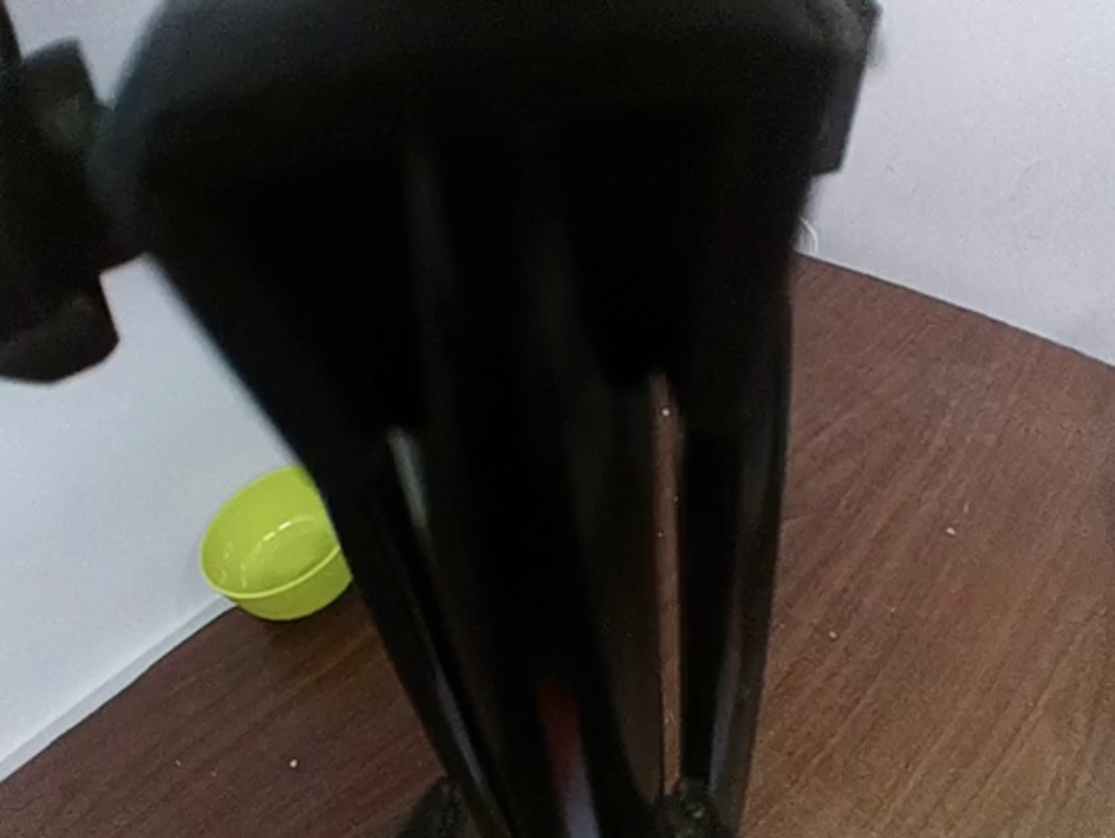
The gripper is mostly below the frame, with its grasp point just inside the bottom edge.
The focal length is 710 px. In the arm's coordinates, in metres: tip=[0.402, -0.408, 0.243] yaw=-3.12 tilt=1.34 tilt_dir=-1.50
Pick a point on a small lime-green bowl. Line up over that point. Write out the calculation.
Small lime-green bowl: at (272, 556)
Where the gripper would land: (564, 811)
Offset right in the image ≈ -0.237 m
Offset up in the image ≈ 0.266 m
Image right, in the arm's axes = (cos(yaw), sin(yaw)) = (cos(-3.12), sin(-3.12)) = (-1.000, -0.022)
Image up, in the arm's axes = (-sin(yaw), cos(yaw)) = (0.022, -1.000)
Move = offset right × image right + offset up × image up = -0.237 × (-1.000, -0.022) + 0.266 × (0.022, -1.000) = (0.243, -0.261) m
Goal = tip + move = (0.402, -0.408) + (0.243, -0.261) = (0.645, -0.669) m
Distance to move = √(0.243² + (-0.261)²) = 0.357 m
Already lined up (within 0.02 m)? 0.357 ≥ 0.02, so no
